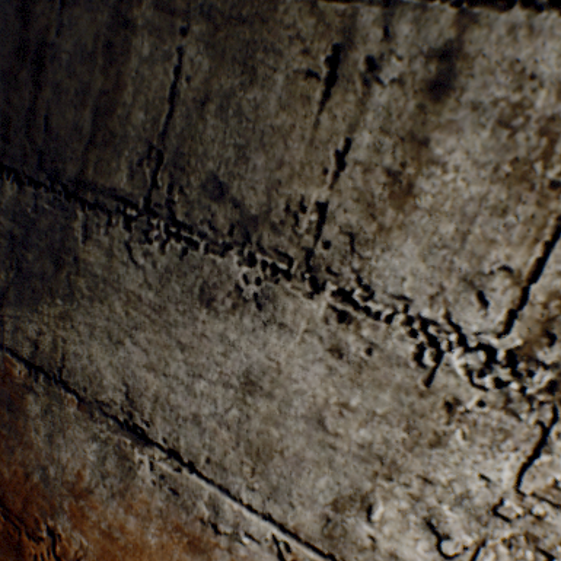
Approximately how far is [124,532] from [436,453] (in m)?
0.55

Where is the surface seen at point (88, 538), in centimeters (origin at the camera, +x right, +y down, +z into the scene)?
(-36, 48, 78)

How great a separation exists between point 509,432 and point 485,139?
32 centimetres

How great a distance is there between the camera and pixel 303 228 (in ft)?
2.03

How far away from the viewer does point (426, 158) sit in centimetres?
56

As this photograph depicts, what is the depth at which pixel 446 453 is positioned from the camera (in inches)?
21.7

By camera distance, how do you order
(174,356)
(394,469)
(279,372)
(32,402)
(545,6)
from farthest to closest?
(32,402)
(174,356)
(279,372)
(394,469)
(545,6)

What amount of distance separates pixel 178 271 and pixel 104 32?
0.38 metres

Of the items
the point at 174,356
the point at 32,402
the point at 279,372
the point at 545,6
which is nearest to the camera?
the point at 545,6

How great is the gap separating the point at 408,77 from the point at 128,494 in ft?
2.41

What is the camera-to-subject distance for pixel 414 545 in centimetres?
56

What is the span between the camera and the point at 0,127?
84 cm

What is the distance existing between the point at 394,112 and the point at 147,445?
1.95ft

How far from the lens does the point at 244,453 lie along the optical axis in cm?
66

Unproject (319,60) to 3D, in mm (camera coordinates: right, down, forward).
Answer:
(42, -258, 597)

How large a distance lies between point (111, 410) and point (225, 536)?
0.28 m

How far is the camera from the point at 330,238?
23.8 inches

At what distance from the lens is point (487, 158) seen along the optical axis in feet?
1.74

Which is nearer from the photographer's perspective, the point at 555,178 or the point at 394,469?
the point at 555,178

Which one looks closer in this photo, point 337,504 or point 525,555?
point 525,555

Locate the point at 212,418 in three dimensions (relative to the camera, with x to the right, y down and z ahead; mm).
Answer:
(-105, 210, 676)

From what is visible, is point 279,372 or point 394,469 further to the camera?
point 279,372

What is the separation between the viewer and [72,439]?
79cm
